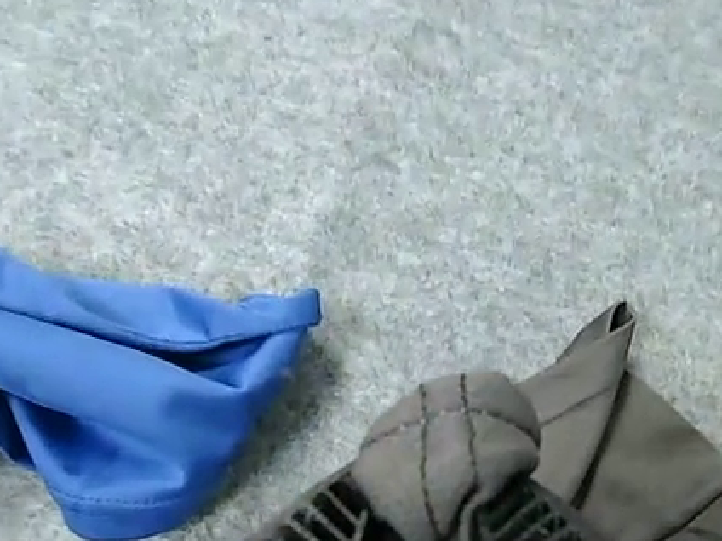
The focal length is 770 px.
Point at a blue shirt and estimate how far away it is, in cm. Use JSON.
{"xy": [108, 395], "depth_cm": 24.1}
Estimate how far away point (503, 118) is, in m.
0.346
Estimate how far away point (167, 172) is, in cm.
32.6
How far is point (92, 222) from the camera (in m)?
0.315
